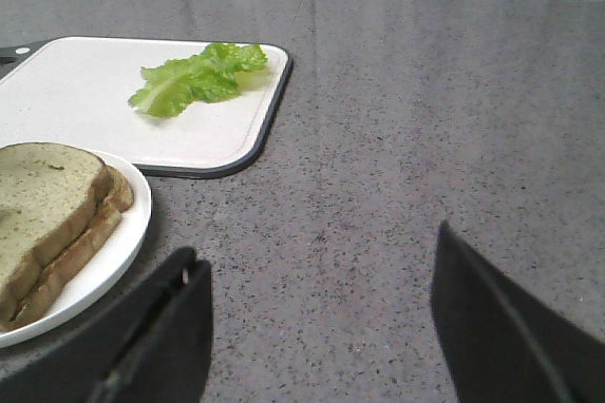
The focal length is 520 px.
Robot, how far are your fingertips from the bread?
about 295 mm

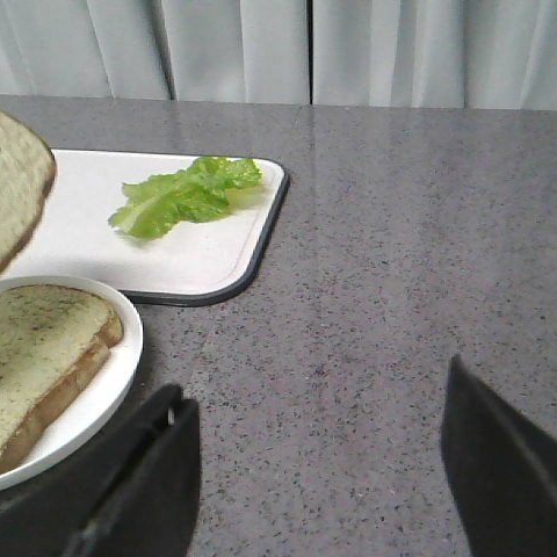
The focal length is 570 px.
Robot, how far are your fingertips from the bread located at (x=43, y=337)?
about 314 mm

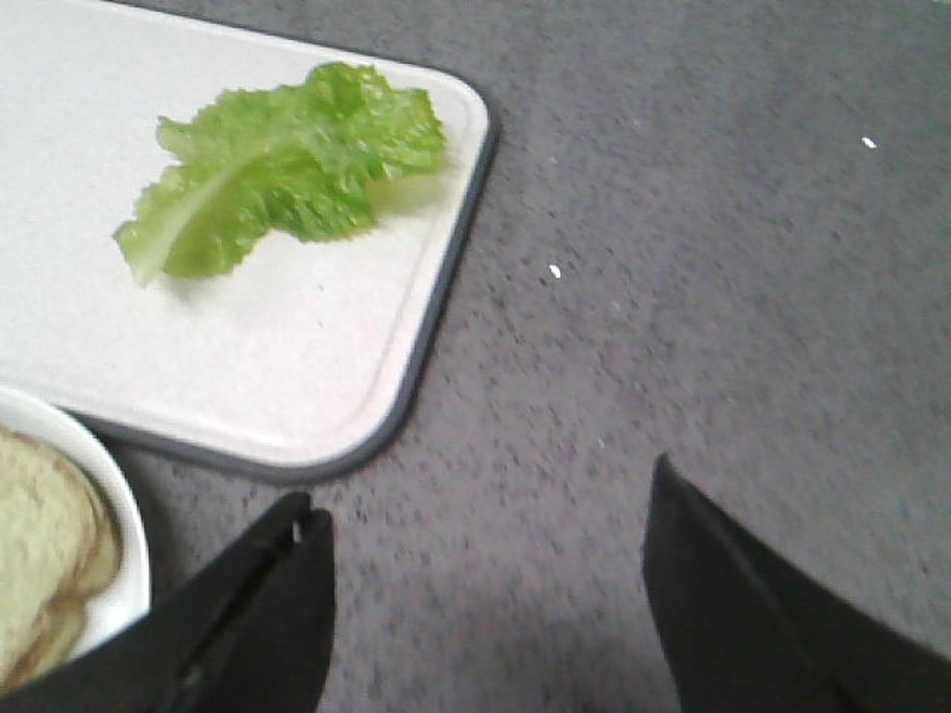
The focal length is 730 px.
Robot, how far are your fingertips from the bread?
about 175 mm

